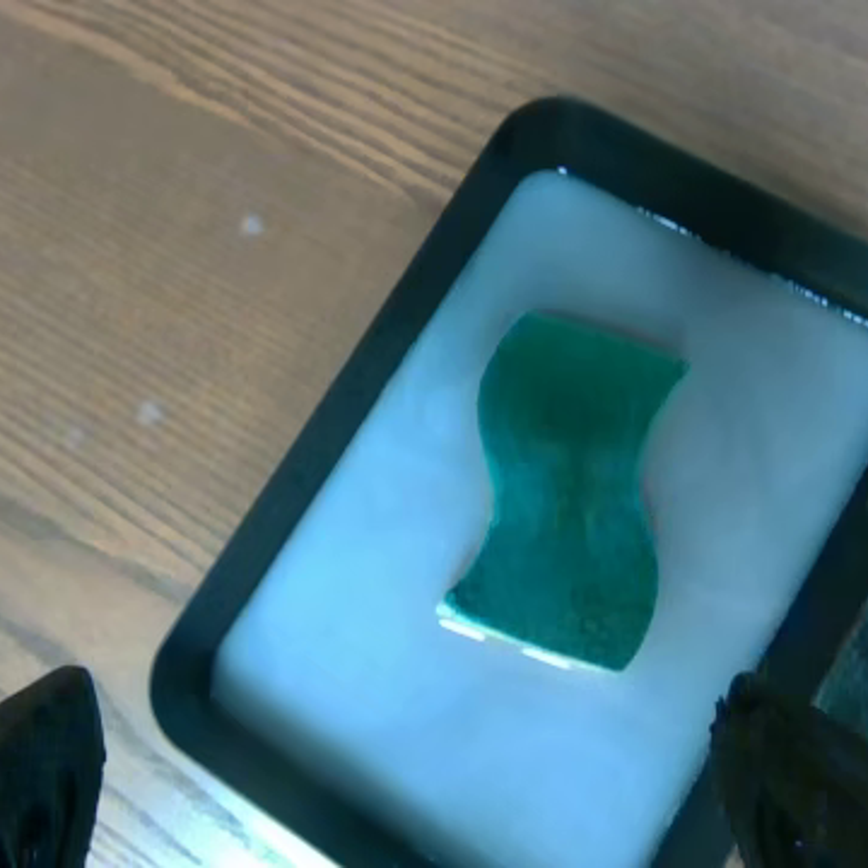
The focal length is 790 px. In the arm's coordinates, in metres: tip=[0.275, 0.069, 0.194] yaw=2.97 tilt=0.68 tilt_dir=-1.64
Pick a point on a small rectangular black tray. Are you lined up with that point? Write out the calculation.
Small rectangular black tray: pixel (560, 133)
Where the gripper would land if it went straight down: (449, 642)
Gap right in the picture ≈ 0.043 m
Gap up in the picture ≈ 0.189 m
Picture right, in the arm's axes = (cos(yaw), sin(yaw)) = (cos(2.97), sin(2.97)) = (-0.985, 0.171)
Picture up, in the arm's axes = (-sin(yaw), cos(yaw)) = (-0.171, -0.985)
Move = gap right × picture right + gap up × picture up = 0.043 × (-0.985, 0.171) + 0.189 × (-0.171, -0.985) = (-0.075, -0.179) m
Goal = tip + move = (0.275, 0.069) + (-0.075, -0.179) = (0.200, -0.110) m
Distance to move = √((-0.075)² + (-0.179)²) = 0.194 m
Lined up (within 0.02 m)? 0.194 ≥ 0.02, so no
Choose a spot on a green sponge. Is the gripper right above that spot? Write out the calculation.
Green sponge: pixel (555, 589)
Where the gripper would land if it went straight down: (449, 642)
Gap right in the picture ≈ 0.036 m
Gap up in the picture ≈ 0.018 m
Picture right, in the arm's axes = (cos(yaw), sin(yaw)) = (cos(2.97), sin(2.97)) = (-0.985, 0.171)
Picture up, in the arm's axes = (-sin(yaw), cos(yaw)) = (-0.171, -0.985)
Move = gap right × picture right + gap up × picture up = 0.036 × (-0.985, 0.171) + 0.018 × (-0.171, -0.985) = (-0.039, -0.012) m
Goal = tip + move = (0.275, 0.069) + (-0.039, -0.012) = (0.236, 0.057) m
Distance to move = √((-0.039)² + (-0.012)²) = 0.041 m
Lined up (within 0.02 m)? 0.041 ≥ 0.02, so no
